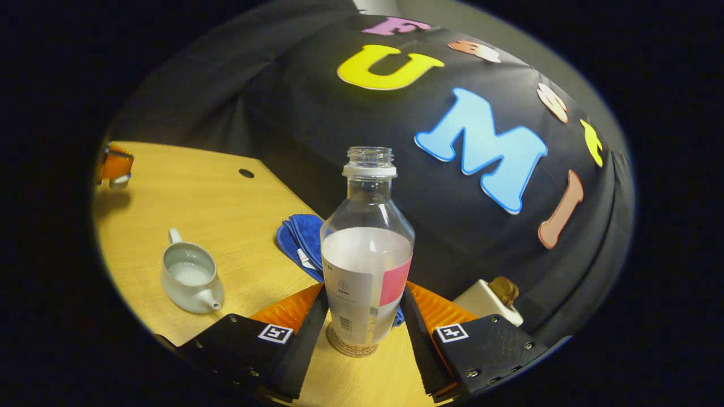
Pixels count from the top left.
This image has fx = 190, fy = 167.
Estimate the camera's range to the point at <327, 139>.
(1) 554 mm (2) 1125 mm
1
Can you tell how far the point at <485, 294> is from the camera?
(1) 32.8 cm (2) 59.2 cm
1
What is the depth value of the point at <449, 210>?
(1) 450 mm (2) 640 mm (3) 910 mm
1
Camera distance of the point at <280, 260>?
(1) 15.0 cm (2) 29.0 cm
2
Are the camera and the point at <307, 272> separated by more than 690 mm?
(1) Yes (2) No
2
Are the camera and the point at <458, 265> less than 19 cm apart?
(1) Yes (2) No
2
